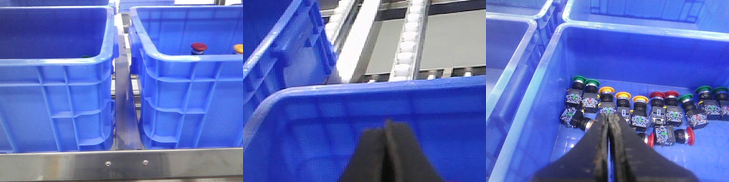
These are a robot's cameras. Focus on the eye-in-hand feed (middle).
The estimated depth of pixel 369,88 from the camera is 43.5 centimetres.
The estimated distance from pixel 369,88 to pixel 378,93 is 1.1 centimetres.
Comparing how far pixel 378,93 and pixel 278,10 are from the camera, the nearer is pixel 378,93.
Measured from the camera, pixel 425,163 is 9.5 centimetres away.
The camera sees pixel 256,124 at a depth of 43.2 centimetres.
